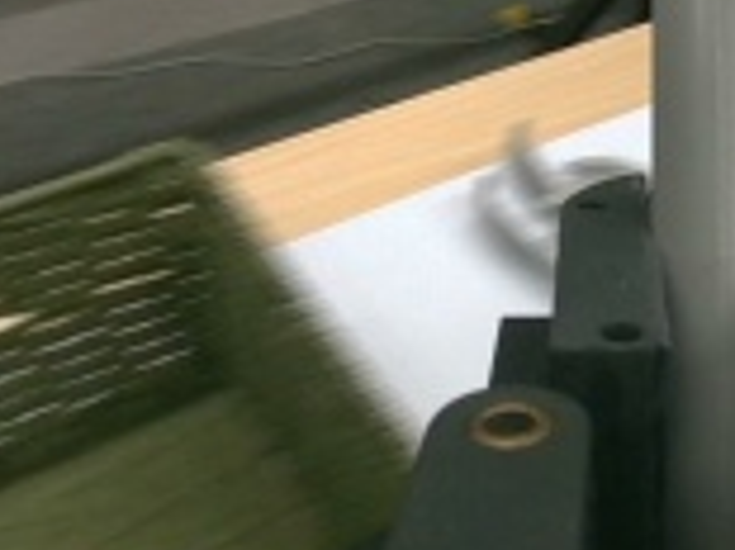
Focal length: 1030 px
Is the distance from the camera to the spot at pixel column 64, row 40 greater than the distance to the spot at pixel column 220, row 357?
yes

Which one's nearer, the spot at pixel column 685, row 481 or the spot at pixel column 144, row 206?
Weighing the spot at pixel column 685, row 481 against the spot at pixel column 144, row 206 for camera distance, the nearer is the spot at pixel column 685, row 481.

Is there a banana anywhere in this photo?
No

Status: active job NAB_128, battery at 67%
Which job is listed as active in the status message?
NAB_128

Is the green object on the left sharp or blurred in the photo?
Blurred

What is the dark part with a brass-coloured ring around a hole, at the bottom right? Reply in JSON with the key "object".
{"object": "part of the gripper"}

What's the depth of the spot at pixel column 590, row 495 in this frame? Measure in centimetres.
The spot at pixel column 590, row 495 has a depth from the camera of 6.6 cm.

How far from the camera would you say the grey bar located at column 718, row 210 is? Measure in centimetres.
The grey bar located at column 718, row 210 appears at a camera distance of 8.7 cm.

